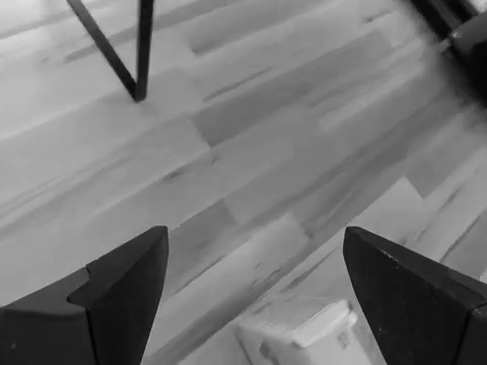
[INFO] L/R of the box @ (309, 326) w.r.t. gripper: right
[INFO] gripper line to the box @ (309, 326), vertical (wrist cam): down by 67 mm
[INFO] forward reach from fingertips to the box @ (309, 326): 33 mm
